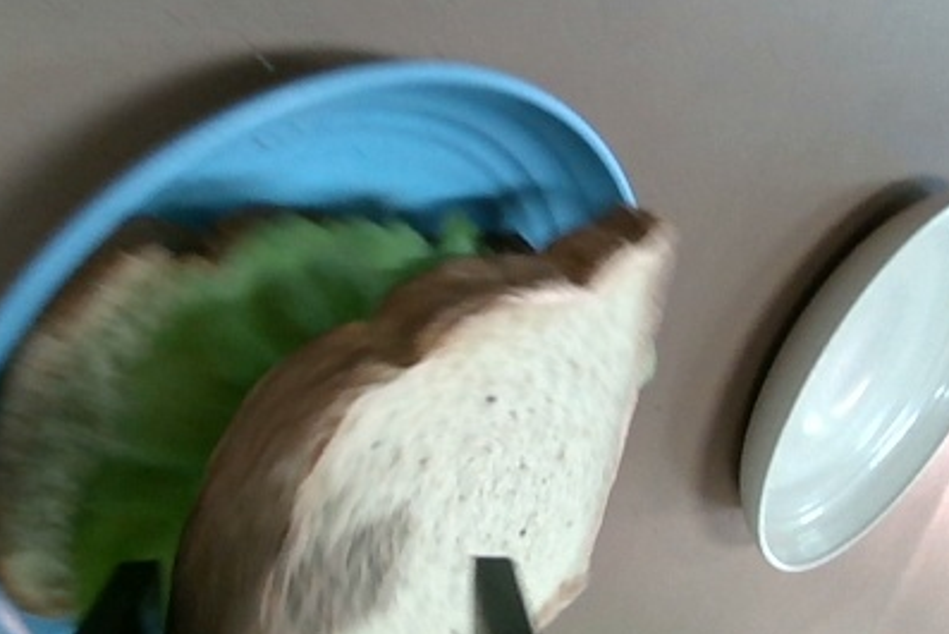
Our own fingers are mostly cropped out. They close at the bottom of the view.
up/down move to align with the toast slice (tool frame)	0.027 m up.
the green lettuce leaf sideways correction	0.019 m to the left.
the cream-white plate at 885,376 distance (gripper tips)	0.398 m.
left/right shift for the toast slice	0.049 m to the left.
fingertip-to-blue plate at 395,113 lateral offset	0.014 m to the right.
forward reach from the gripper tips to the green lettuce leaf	0.023 m.
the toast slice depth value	0.175 m.
